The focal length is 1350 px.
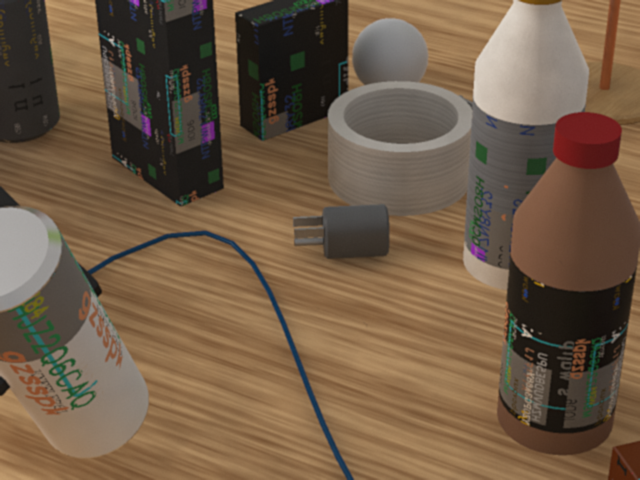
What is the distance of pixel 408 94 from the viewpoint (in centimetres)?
92.3

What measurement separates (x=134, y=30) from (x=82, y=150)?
5.27 inches

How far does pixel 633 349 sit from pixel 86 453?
0.318 metres

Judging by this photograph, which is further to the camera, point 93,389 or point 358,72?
point 358,72

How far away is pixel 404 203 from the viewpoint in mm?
871

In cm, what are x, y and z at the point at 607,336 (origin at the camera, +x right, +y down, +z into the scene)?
(13.9, 4.7, 65.2)

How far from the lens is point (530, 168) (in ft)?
2.491

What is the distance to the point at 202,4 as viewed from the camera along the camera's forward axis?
825mm

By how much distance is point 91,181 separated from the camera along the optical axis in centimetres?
91.6

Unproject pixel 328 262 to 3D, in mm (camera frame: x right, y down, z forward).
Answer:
(5, 14, 834)

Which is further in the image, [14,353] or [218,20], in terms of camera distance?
[218,20]

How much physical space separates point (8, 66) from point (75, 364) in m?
0.402

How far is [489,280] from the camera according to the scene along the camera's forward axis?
810 millimetres

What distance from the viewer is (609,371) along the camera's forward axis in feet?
2.190

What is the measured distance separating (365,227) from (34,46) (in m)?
0.276

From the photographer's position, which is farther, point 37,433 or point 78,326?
point 37,433

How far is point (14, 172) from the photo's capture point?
926 mm

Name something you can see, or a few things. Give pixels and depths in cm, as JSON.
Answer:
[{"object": "bottle", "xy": [569, 294], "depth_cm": 63.3}]
